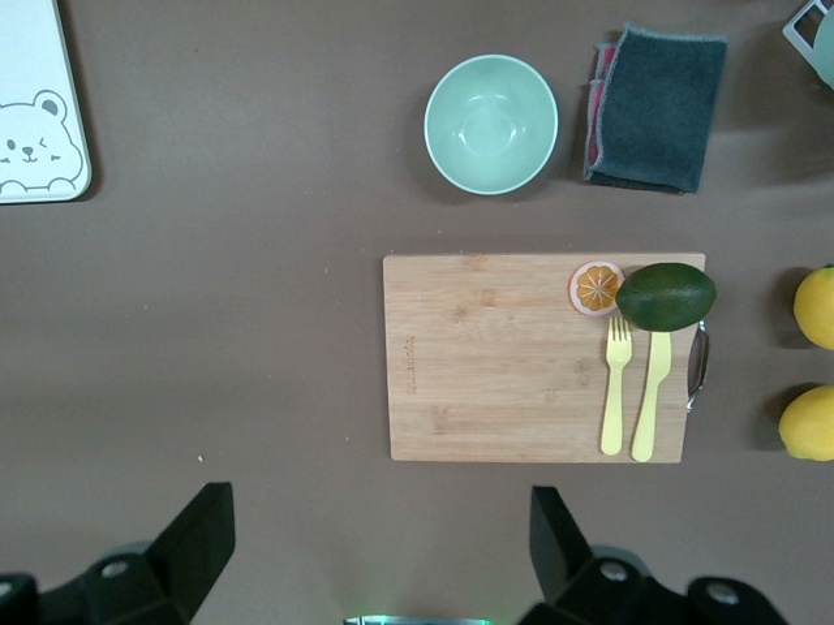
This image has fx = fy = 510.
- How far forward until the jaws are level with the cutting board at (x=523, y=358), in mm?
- 383 millimetres
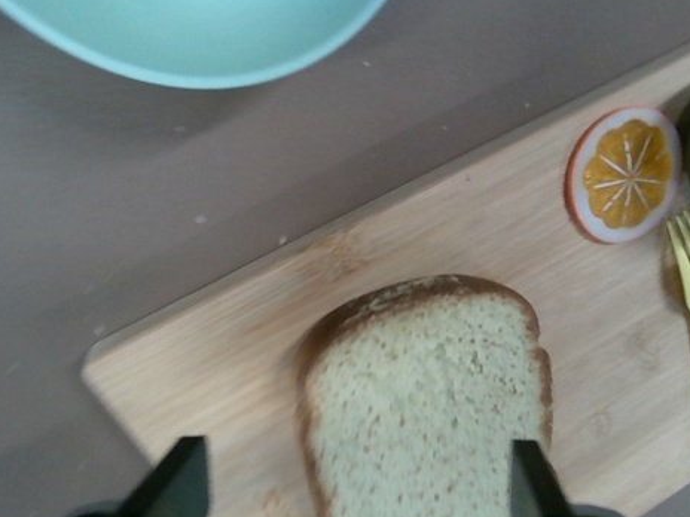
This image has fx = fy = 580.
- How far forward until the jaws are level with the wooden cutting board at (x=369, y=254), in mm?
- 65 millimetres
